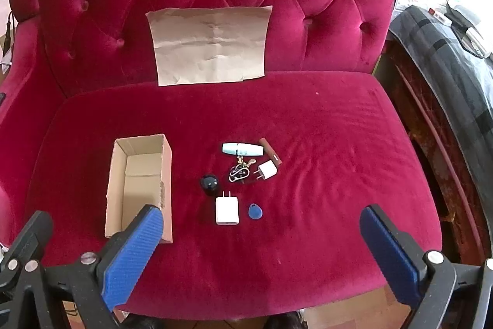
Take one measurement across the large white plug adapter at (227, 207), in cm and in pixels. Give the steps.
Actual span ≈ 5.6 cm
Opposite edges: (227, 196), (227, 225)
Span in pixels = 225 - 196 = 29 px
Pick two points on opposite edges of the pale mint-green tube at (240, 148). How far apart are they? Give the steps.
Actual span ≈ 9.0 cm
Opposite edges: (222, 148), (263, 150)
Span in pixels = √((263 - 222)² + (150 - 148)²) = 41 px
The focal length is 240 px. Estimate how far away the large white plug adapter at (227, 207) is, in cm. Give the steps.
Depth = focal length × actual span / span in pixels = 240 × 5.6 / 29 = 46.3 cm
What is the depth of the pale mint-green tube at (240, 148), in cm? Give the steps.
Depth = focal length × actual span / span in pixels = 240 × 9.0 / 41 = 52.7 cm
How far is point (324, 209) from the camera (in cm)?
47.7
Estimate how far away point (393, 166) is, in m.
0.54
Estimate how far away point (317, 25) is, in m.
0.63
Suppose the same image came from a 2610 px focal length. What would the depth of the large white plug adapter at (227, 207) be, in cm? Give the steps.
Depth = focal length × actual span / span in pixels = 2610 × 5.6 / 29 = 504.0 cm
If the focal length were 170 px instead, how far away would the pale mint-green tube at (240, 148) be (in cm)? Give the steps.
Depth = focal length × actual span / span in pixels = 170 × 9.0 / 41 = 37.3 cm
